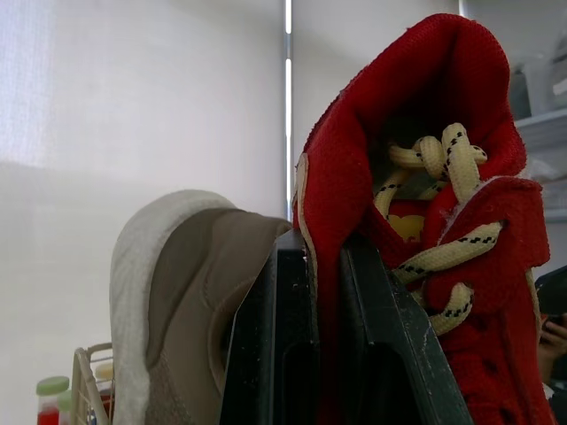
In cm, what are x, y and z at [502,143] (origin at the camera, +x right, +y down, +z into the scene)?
(5.6, -1.8, 9.0)

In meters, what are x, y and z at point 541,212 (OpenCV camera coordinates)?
(0.059, 0.000, 0.079)

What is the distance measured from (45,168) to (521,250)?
83.9 centimetres

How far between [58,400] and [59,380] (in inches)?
1.12

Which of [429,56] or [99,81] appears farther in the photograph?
[99,81]

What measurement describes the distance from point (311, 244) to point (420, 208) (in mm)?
42

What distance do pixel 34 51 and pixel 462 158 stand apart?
89.1cm

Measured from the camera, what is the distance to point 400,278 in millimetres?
84

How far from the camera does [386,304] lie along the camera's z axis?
0.07 metres

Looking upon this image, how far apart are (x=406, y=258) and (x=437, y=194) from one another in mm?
21

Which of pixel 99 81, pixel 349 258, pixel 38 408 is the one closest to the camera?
pixel 349 258

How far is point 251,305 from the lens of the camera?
0.07 m

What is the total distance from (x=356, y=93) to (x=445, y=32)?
1.11 inches

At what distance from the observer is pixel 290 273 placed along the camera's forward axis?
70 millimetres

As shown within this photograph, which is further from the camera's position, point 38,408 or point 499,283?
point 38,408

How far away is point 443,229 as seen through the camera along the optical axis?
8.6cm

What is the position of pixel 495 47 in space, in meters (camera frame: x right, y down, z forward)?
(0.054, -0.042, 0.088)

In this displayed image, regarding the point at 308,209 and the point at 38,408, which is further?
the point at 38,408

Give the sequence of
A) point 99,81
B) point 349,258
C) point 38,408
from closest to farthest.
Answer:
point 349,258
point 38,408
point 99,81

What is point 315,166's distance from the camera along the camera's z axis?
8.3 cm

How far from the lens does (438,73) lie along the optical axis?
0.09 m

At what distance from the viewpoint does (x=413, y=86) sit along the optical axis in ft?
0.30

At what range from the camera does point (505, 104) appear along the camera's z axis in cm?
9.2
